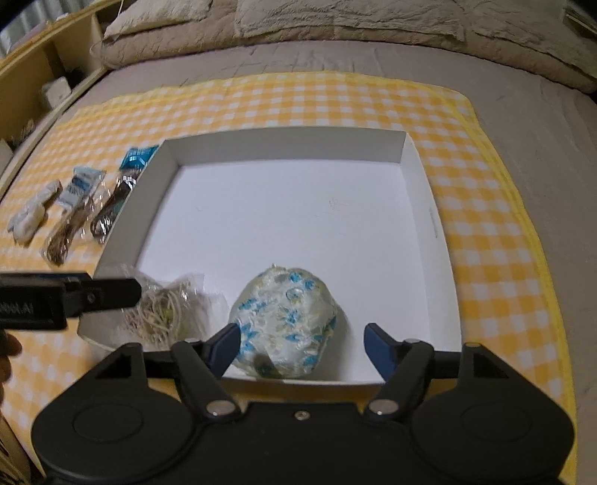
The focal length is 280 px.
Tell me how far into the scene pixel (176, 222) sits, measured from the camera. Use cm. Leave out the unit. 30.4
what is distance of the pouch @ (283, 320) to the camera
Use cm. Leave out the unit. 17.0
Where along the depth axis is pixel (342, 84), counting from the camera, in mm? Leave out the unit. 448
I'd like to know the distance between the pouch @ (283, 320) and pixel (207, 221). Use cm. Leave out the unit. 18.1
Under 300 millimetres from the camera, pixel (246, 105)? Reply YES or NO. NO
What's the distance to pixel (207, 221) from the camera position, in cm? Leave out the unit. 30.0
